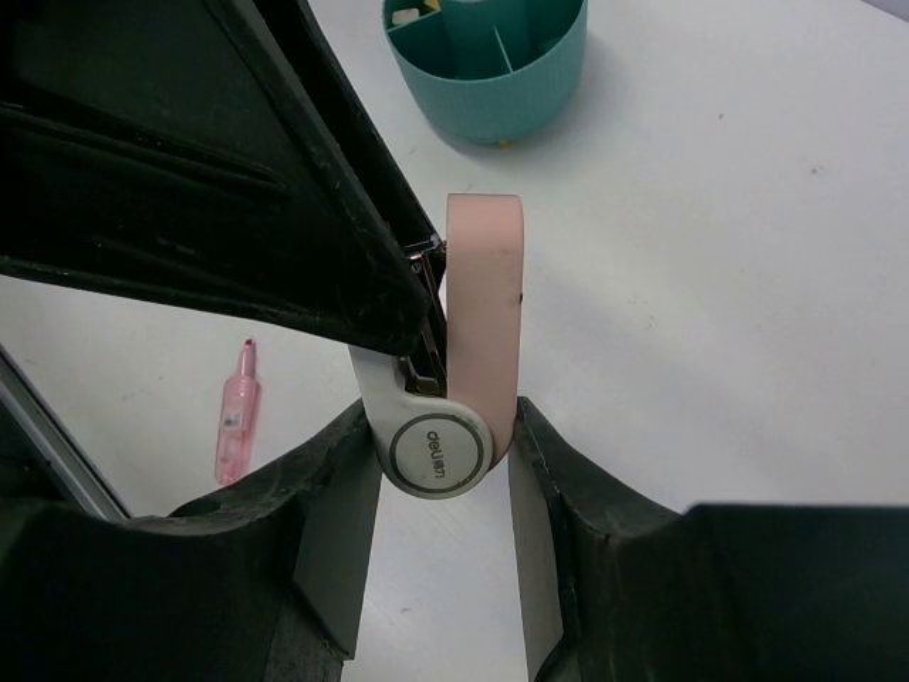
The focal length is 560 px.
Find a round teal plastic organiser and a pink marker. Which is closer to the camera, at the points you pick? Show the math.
Round teal plastic organiser: at (519, 77), depth ≈ 37.9 cm
Pink marker: at (242, 390), depth ≈ 44.5 cm
Compare the depths: 37.9 < 44.5
Closer: round teal plastic organiser
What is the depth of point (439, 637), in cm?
38.2
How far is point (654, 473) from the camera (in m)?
0.384
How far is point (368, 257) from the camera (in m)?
0.104
